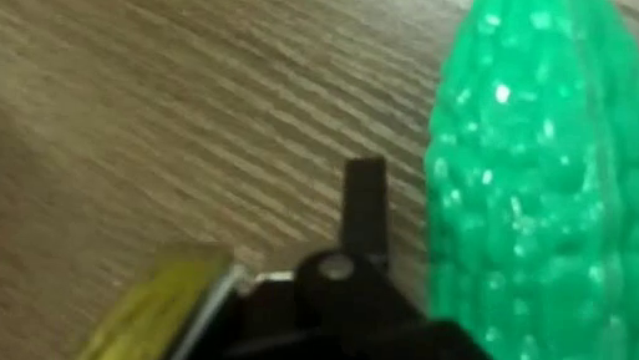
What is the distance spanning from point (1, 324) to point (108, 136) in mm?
47

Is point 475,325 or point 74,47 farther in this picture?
point 74,47

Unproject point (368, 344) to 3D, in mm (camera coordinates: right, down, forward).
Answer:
(5, 18, 100)

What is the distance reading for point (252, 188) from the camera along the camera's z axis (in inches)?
7.64

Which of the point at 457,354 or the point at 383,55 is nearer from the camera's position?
the point at 457,354

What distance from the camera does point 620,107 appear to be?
0.142 m

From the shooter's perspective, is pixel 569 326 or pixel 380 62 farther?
pixel 380 62

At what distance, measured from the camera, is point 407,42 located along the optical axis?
7.33 inches

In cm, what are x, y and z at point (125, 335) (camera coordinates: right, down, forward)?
(-2.3, 1.8, 11.1)

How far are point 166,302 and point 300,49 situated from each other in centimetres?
8.9

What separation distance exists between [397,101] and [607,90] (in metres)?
0.053

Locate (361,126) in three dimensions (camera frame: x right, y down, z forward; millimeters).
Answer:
(9, -11, 188)

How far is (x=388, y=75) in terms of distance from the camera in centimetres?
18.7

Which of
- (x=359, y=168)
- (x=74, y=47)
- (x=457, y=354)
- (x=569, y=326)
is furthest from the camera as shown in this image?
(x=74, y=47)

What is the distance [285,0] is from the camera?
0.639 feet

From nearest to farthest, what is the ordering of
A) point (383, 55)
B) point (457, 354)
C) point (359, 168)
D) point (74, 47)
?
1. point (457, 354)
2. point (359, 168)
3. point (383, 55)
4. point (74, 47)

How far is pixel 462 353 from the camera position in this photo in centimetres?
9.8

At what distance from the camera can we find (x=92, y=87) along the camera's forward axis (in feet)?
0.676

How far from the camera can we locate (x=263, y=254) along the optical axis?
0.631ft

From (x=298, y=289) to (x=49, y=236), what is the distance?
10.2 centimetres

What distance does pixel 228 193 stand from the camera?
0.195 m

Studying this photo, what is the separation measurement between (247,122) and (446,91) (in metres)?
0.053
